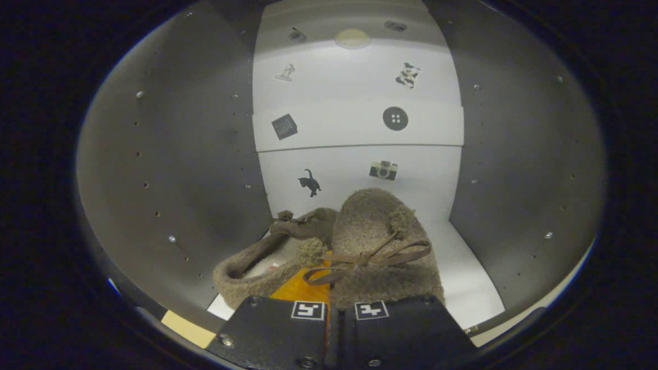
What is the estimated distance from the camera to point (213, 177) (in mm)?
191

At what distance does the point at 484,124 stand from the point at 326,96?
0.243 m

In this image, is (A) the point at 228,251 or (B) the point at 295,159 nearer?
(A) the point at 228,251

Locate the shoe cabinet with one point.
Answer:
(159, 163)

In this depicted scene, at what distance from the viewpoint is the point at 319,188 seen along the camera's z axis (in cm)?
30.5

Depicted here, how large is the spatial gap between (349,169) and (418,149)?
0.384 feet

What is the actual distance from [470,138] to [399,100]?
13.6 cm

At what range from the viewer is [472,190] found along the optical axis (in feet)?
0.708

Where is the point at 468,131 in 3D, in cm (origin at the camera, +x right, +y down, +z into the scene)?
(22.4, -9.8, 21.1)

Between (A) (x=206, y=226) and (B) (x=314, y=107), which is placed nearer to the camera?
(A) (x=206, y=226)

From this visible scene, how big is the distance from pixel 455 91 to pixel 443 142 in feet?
0.366

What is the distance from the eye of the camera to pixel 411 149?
0.252 m

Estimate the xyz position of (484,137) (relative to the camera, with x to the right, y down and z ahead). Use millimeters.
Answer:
(220, -77, 172)

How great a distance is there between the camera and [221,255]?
192 mm

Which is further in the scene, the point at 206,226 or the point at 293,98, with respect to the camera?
the point at 293,98

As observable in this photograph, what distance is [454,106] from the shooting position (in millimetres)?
209

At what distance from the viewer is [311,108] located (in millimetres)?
250

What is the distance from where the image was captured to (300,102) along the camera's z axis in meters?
0.247
